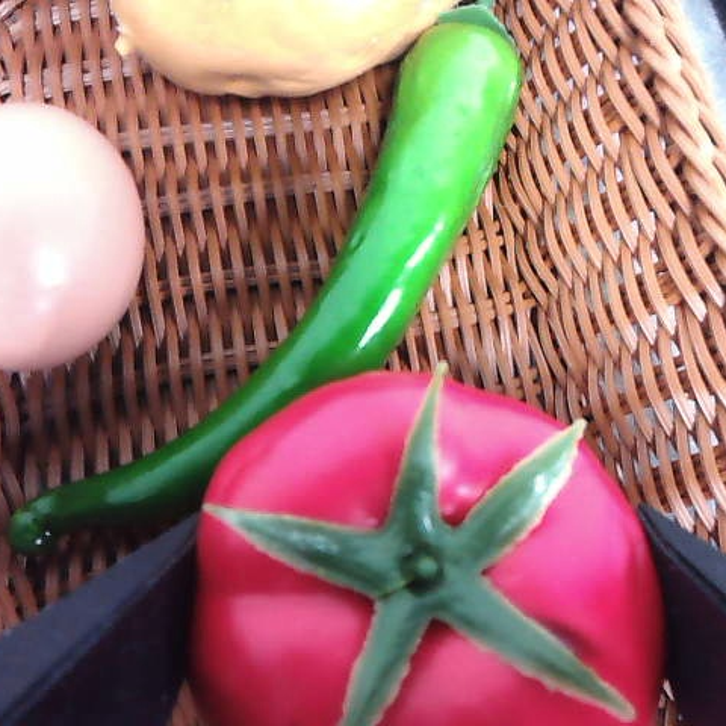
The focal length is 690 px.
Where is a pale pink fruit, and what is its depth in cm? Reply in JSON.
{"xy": [29, 233], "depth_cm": 13.7}
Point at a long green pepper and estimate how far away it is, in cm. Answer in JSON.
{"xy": [401, 257], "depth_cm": 15.5}
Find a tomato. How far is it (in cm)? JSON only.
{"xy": [421, 560], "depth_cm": 9.3}
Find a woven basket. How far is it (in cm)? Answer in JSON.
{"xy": [611, 303], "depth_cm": 16.7}
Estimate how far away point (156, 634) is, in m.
0.096
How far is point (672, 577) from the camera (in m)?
0.105
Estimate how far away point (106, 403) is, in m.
0.166
